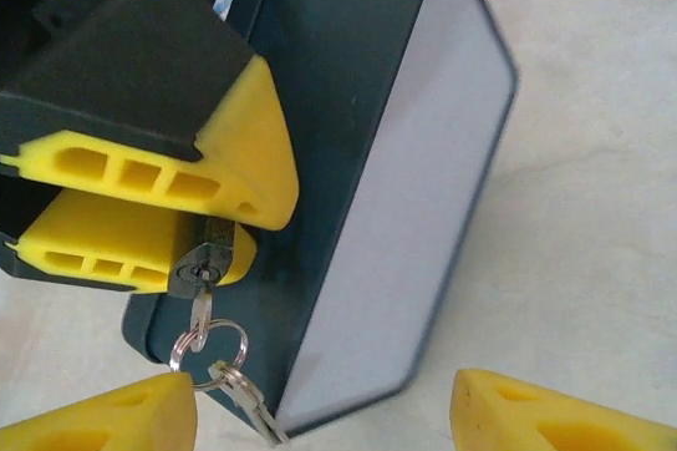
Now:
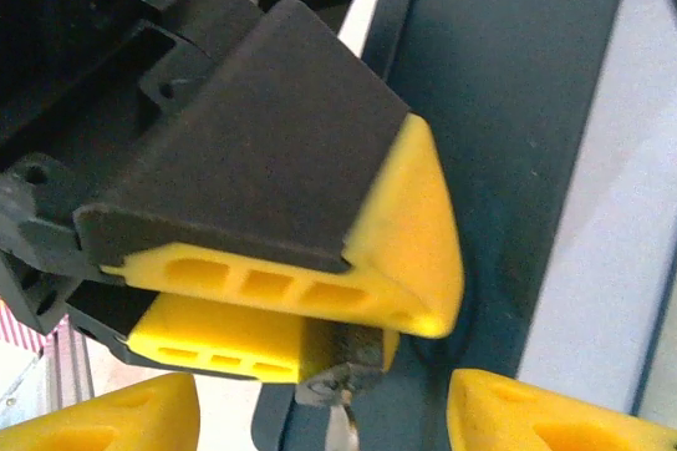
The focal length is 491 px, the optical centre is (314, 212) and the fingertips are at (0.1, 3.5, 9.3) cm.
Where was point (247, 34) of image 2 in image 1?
out of view
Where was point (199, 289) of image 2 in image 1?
[83, 182]
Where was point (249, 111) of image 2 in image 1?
[125, 37]
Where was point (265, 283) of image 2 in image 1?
[138, 176]
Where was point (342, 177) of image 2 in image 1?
[198, 92]
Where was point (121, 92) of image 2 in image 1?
[14, 20]
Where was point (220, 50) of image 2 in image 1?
out of view
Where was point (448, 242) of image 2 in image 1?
[285, 158]
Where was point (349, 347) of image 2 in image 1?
[206, 232]
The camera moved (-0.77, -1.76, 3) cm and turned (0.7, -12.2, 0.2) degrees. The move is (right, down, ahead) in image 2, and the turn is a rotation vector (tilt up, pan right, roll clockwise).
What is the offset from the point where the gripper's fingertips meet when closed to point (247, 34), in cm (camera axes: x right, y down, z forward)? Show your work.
Match in image 1: out of view, so can't triangulate
Depth ≈ 9.0 cm
Right of the camera = (x - centre x) × depth / focal length = (247 - 314) × 9.0 / 491 = -1.2 cm
Down from the camera = (y - centre y) × depth / focal length = (34 - 212) × 9.0 / 491 = -3.3 cm
From the fingertips = (right, down, depth) - fingertips = (-1.2, -3.3, 9.0) - (0.1, 3.5, 9.3) = (-1.3, -6.8, -0.3) cm
Would the fingertips close on that exact spot? no
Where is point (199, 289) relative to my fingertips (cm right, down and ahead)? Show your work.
Match in image 1: (83, 182)
Lens distortion: small
Corrected for the turn = (83, 182) rotated by (-0.7, 12.2, -0.2) degrees = (201, 191)
Disparity in y = 191 - 289 = -98 px
Pixels from centre = 191 - 212 = -21 px
Depth = (focal length × move down - pixels from centre × move ahead) / disparity = (491 × (-1.76) - (-21) × 3) / (-98) = (-864.16 - (-63)) / (-98) = -801.16 / (-98) = 8.2 cm
Right of the camera = (x - centre x) × depth / focal length = (199 - 314) × 8.2 / 491 = -1.9 cm
Down from the camera = (y - centre y) × depth / focal length = (289 - 212) × 8.2 / 491 = 1.3 cm
From the fingertips = (right, down, depth) - fingertips = (-1.9, 1.3, 8.2) - (0.1, 3.5, 9.3) = (-2.0, -2.2, -1.1) cm
Would the fingertips close on that exact spot? no
